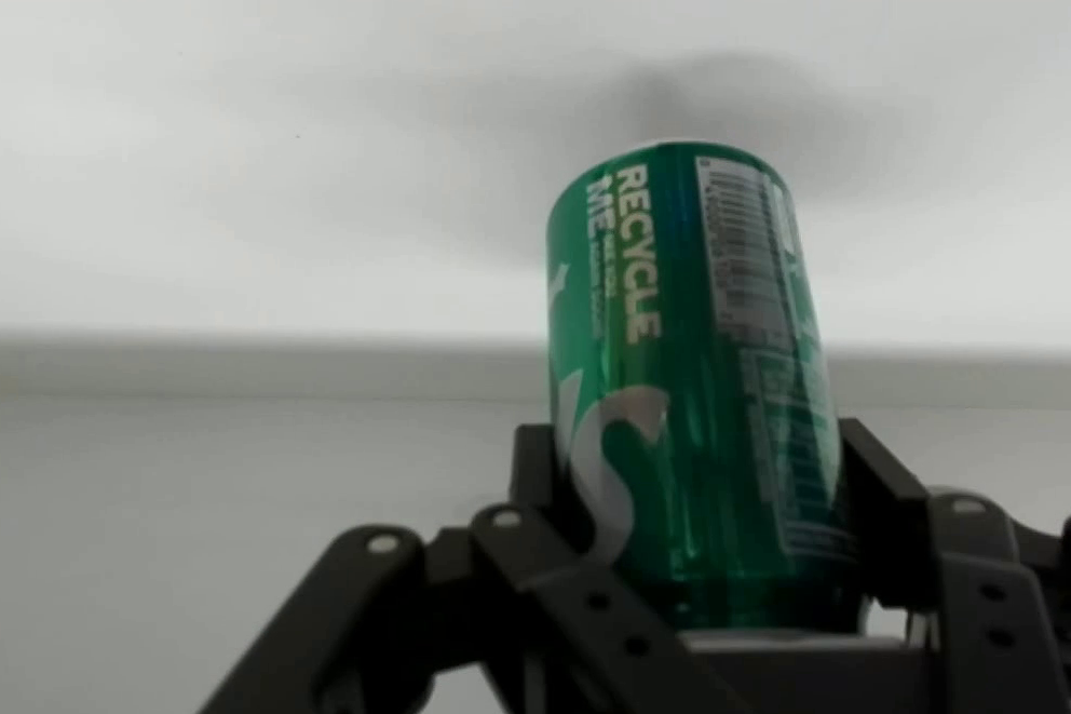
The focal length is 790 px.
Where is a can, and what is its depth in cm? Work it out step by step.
Pixel: (689, 312)
Endpoints: (551, 410), (826, 376)
Apparent size = sqrt((826 - 551)^2 + (410 - 376)^2) = 277 px
Actual size: about 5.3 cm
Distance from the camera = focal length * actual size / apparent size = 790 * 5.3 / 277 = 15.1 cm
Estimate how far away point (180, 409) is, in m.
0.468
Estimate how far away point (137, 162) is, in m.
0.278
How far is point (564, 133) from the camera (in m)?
0.266
